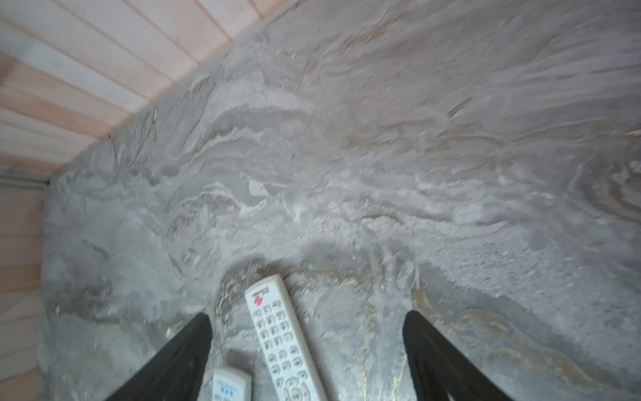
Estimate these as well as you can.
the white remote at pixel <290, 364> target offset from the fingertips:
Left: 1.4 centimetres, down: 17.0 centimetres, forward: 7.8 centimetres.
